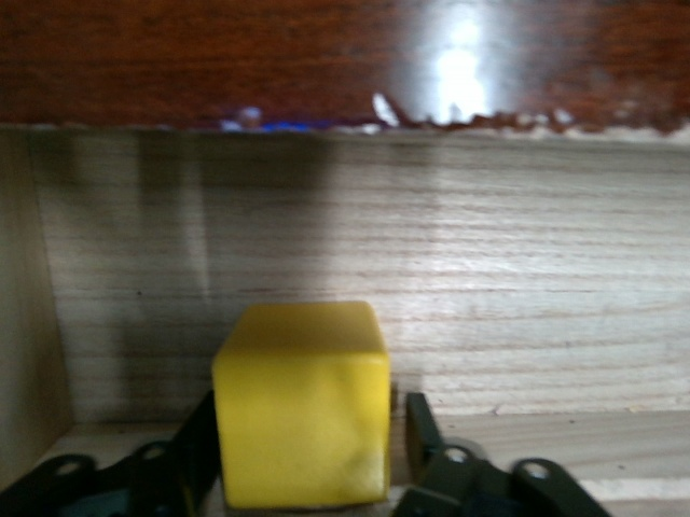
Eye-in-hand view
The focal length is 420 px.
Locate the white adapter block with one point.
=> I don't see the white adapter block anywhere in the frame.
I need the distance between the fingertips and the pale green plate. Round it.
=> There isn't a pale green plate in this view.
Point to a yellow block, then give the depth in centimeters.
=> (303, 425), 12 cm
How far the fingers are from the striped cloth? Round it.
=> I don't see a striped cloth.
